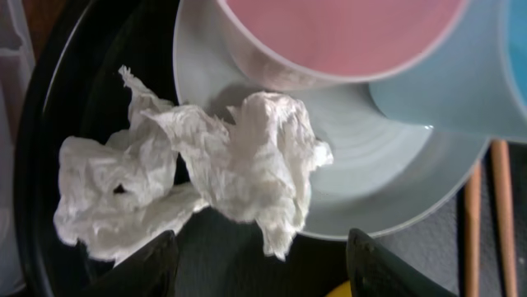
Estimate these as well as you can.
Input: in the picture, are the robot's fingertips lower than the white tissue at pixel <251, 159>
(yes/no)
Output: Yes.
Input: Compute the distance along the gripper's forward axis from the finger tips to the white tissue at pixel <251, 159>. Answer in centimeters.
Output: Along the gripper's pointing direction, the white tissue at pixel <251, 159> lies ahead of the fingertips by 3 centimeters.
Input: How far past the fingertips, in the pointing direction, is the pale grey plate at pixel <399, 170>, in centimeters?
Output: In the gripper's forward direction, the gap from the tips to the pale grey plate at pixel <399, 170> measures 8 centimeters.
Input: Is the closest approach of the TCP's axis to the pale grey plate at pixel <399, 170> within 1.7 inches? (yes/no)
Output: No
